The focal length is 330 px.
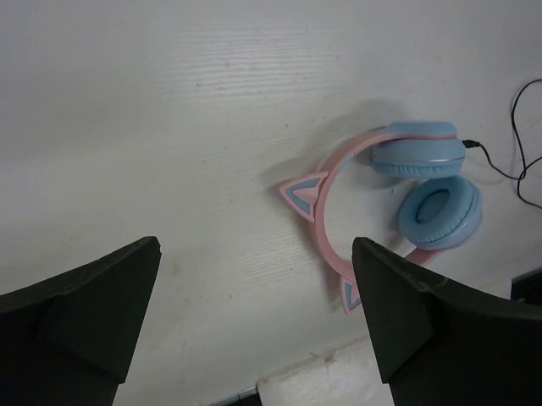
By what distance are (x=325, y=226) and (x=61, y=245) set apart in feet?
0.837

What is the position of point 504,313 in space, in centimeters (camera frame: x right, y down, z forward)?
(4.3, 1.9, 6.0)

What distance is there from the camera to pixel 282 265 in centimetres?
35.9

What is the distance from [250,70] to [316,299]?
25.5 centimetres

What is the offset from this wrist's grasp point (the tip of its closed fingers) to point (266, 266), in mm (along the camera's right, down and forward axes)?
(-2, 47, 203)

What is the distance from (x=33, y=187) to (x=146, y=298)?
0.662ft

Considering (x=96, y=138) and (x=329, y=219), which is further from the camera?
(x=329, y=219)

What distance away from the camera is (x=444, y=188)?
0.364 m

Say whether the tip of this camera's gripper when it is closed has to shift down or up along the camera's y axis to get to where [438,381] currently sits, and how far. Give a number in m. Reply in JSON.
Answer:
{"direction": "down", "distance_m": 0.025}

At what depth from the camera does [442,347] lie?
0.073 m

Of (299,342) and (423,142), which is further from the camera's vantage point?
(299,342)

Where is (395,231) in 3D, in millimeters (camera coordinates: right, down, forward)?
(150, 29, 405)

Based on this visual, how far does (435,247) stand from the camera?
0.353m

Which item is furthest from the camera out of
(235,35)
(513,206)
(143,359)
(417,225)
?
(513,206)

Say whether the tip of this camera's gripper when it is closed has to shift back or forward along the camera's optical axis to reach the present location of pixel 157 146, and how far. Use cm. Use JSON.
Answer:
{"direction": "forward", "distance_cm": 14.4}

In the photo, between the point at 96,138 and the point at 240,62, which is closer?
the point at 96,138

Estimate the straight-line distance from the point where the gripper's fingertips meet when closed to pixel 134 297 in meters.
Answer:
0.056

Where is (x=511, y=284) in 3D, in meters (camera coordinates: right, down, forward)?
(0.368, 0.119, 0.505)

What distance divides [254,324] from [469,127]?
14.15 inches

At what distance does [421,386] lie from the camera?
0.278 feet

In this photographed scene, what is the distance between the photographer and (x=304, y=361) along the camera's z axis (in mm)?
390

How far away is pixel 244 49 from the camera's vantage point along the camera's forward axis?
0.304 metres

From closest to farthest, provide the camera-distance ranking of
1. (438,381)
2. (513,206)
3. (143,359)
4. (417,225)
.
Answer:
(438,381) → (143,359) → (417,225) → (513,206)

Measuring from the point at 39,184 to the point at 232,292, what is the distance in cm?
19.8

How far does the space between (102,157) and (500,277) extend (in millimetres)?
550

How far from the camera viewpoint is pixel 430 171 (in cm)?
31.2

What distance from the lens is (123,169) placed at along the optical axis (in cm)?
28.6
